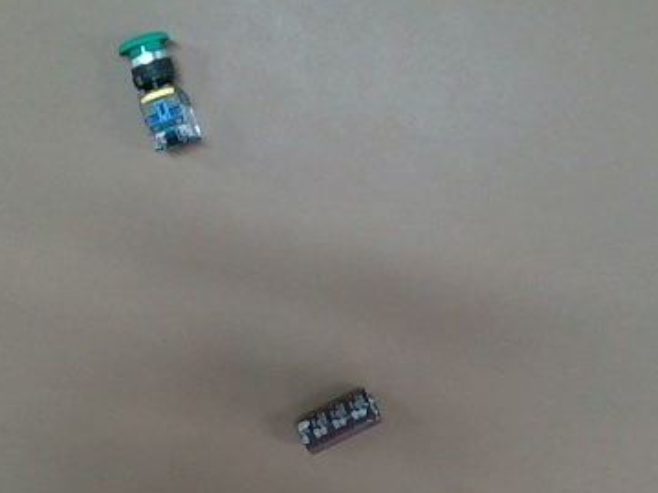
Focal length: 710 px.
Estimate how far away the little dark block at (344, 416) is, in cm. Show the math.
Physical span ≈ 6.6 cm
Opposite edges: (300, 439), (375, 401)
Span in pixels = √((375 - 300)² + (439 - 401)²) = 84 px
Distance from the camera = focal length × physical span / span in pixels = 710 × 6.6 / 84 = 55.8 cm
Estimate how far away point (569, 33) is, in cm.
50.2
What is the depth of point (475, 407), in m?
0.569
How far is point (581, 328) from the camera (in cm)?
55.0
